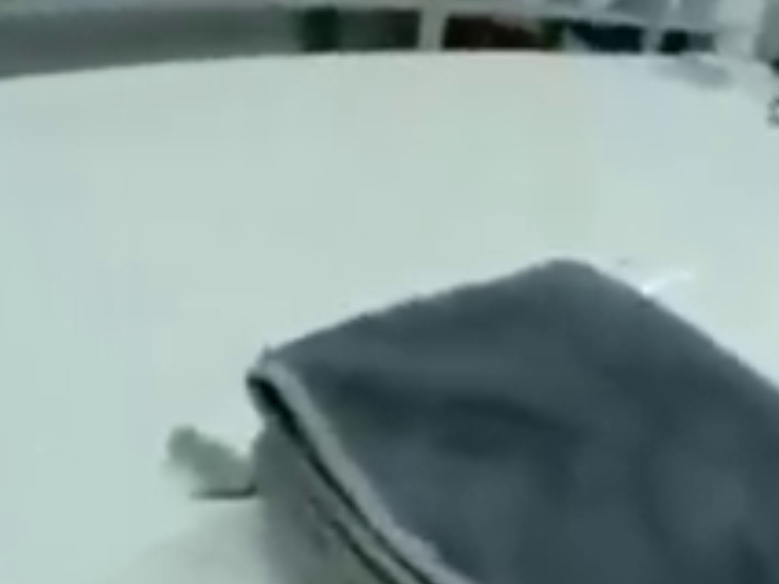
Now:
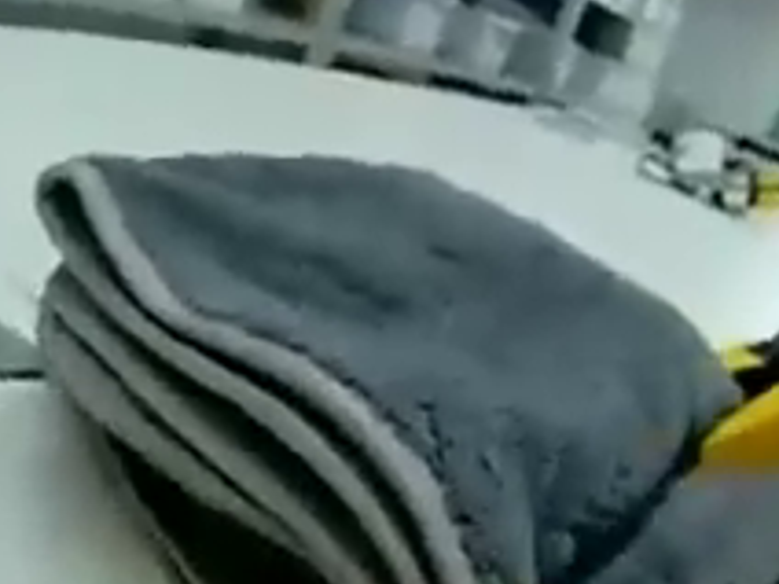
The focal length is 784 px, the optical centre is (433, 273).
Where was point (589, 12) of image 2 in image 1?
out of view
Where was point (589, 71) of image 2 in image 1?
out of view
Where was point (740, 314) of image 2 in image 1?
out of view
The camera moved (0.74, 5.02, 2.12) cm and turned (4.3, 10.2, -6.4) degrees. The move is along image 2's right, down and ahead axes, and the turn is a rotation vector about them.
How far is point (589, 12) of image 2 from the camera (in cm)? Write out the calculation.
Same point in image 1: out of view, so can't triangulate
Depth ≈ 446.1 cm
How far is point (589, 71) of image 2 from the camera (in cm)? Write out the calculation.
Same point in image 1: out of view, so can't triangulate
Depth ≈ 433.7 cm
